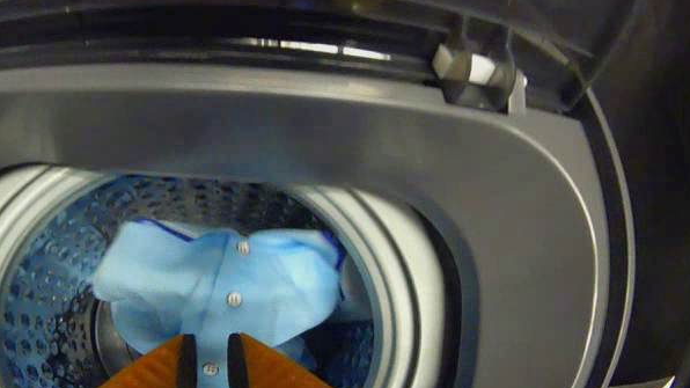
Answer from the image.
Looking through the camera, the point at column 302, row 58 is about 5.1 in away.
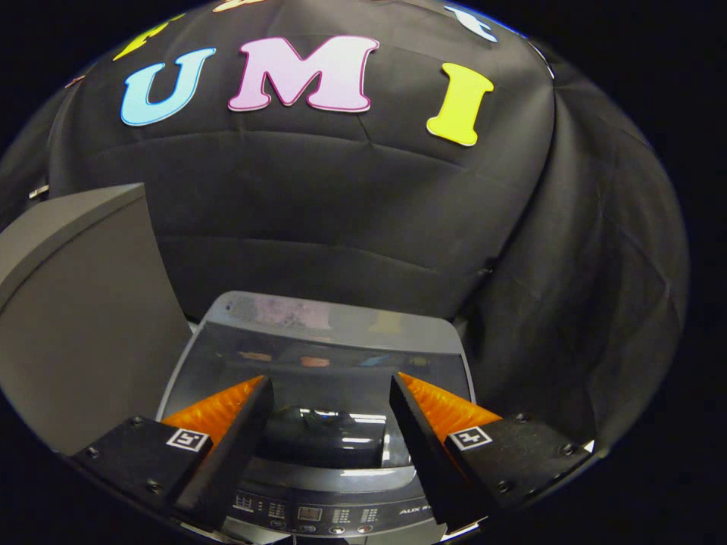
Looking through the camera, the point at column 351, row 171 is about 22.9 in away.
